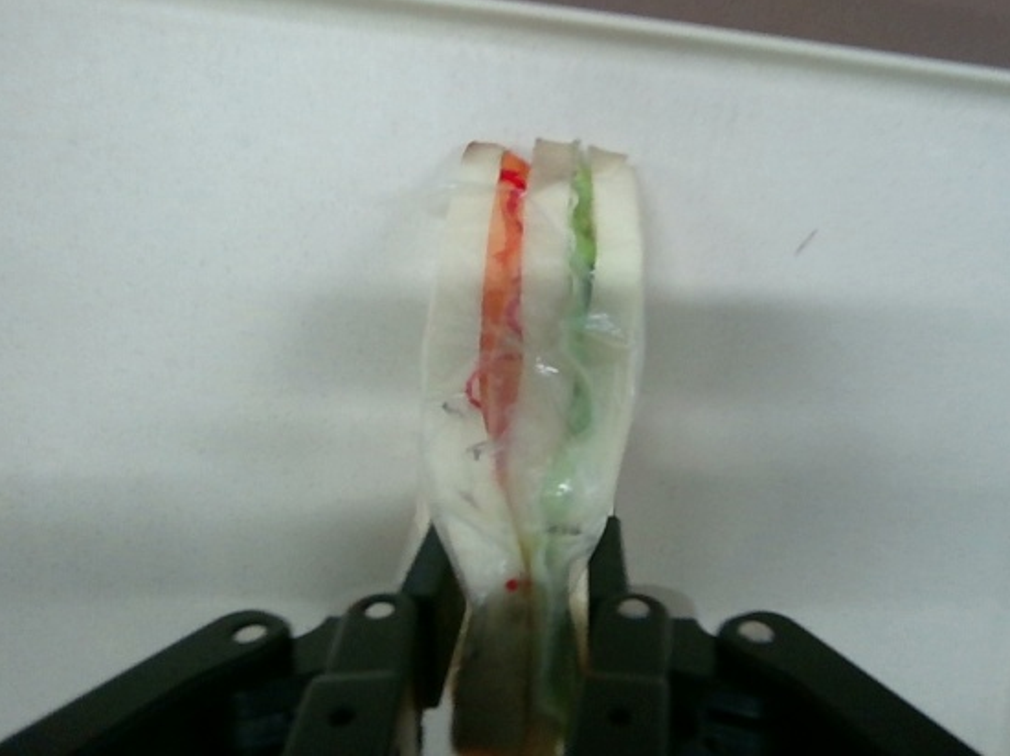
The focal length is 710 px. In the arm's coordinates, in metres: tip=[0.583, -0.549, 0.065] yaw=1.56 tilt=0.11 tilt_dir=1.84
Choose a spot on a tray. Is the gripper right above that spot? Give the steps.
Tray: pixel (208, 244)
Going straight down, the gripper lands at: (528, 553)
Gap right in the image ≈ -0.087 m
Gap up in the image ≈ 0.071 m
Image right, in the arm's axes = (cos(yaw), sin(yaw)) = (cos(1.56), sin(1.56)) = (0.011, 1.000)
Image up, in the arm's axes = (-sin(yaw), cos(yaw)) = (-1.000, 0.011)
Move = gap right · image right + gap up · image up = -0.087 · (0.011, 1.000) + 0.071 · (-1.000, 0.011) = (-0.072, -0.086) m
Target = tip + move = (0.583, -0.549) + (-0.072, -0.086) = (0.511, -0.635) m
Distance to move = √((-0.072)² + (-0.086)²) = 0.112 m
Lined up (within 0.02 m)? 0.112 ≥ 0.02, so no
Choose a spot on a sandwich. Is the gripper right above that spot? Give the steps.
Sandwich: pixel (535, 371)
Going straight down, the gripper lands at: (528, 553)
Gap right in the image ≈ 0.001 m
Gap up in the image ≈ 0.047 m
Image right, in the arm's axes = (cos(yaw), sin(yaw)) = (cos(1.56), sin(1.56)) = (0.011, 1.000)
Image up, in the arm's axes = (-sin(yaw), cos(yaw)) = (-1.000, 0.011)
Move = gap right · image right + gap up · image up = 0.001 · (0.011, 1.000) + 0.047 · (-1.000, 0.011) = (-0.047, 0.002) m
Target = tip + move = (0.583, -0.549) + (-0.047, 0.002) = (0.536, -0.547) m
Distance to move = √((-0.047)² + 0.002²) = 0.047 m
Lined up (within 0.02 m)? 0.047 ≥ 0.02, so no
